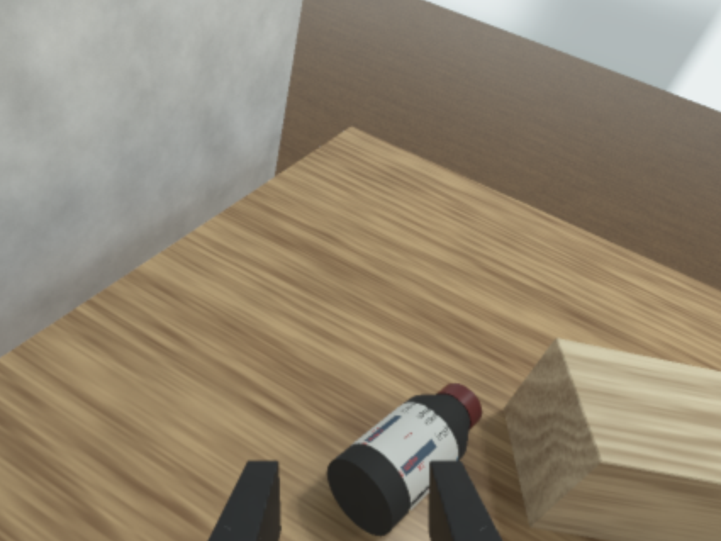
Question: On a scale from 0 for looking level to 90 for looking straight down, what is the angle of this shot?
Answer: about 38 degrees

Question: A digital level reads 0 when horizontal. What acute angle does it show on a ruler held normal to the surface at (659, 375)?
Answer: about 90 degrees

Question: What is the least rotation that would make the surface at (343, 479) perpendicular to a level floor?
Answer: about 0 degrees

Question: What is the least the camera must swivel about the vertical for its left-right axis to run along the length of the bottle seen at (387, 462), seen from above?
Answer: about 47 degrees

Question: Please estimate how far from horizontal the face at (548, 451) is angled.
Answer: about 90 degrees

